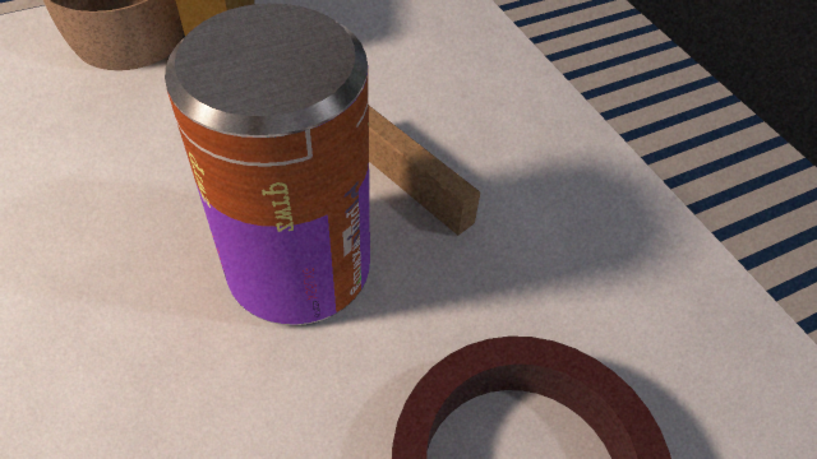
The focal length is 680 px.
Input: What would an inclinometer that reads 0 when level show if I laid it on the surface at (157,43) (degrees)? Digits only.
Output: 80
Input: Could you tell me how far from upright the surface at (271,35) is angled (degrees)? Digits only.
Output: 90
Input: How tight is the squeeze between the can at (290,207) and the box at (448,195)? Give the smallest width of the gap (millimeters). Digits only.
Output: 36
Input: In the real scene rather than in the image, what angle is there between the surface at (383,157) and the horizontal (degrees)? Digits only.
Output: 90
